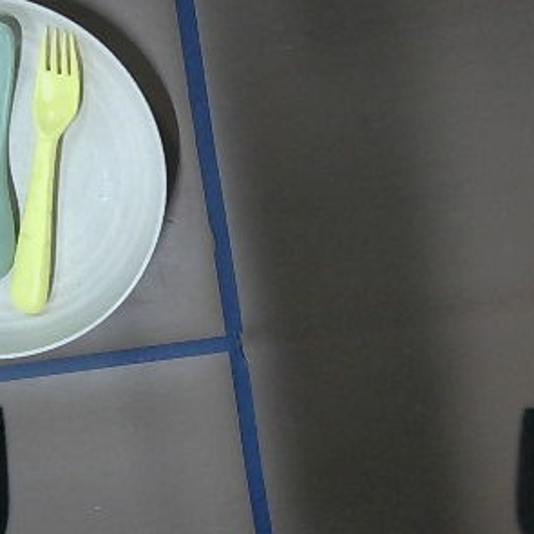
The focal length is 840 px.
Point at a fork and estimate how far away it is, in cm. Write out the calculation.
Position in the image: (58, 67)
Opposite edges: (30, 314), (64, 32)
Size in the image = √((64 − 30)² + (314 − 32)²) = 284 px
True size ≈ 16.2 cm
Distance from the camera = focal length × true size ÷ size in the image = 840 × 16.2 ÷ 284 = 47.9 cm
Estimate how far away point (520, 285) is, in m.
0.476
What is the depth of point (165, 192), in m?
0.455
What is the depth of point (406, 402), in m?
0.494
